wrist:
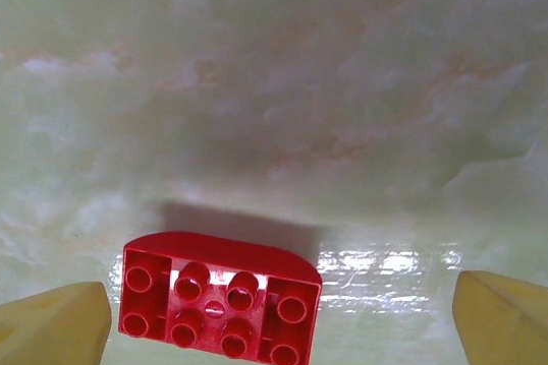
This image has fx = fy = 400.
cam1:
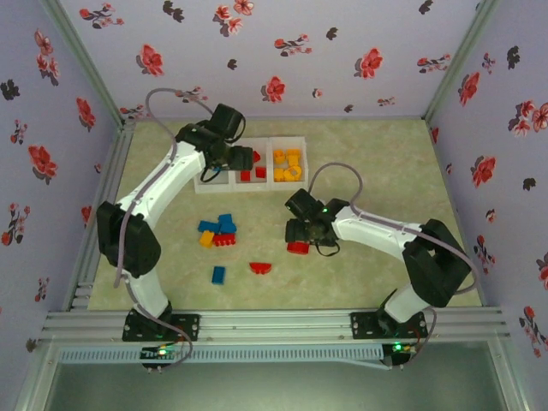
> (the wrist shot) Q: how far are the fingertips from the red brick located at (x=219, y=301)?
0.041 m
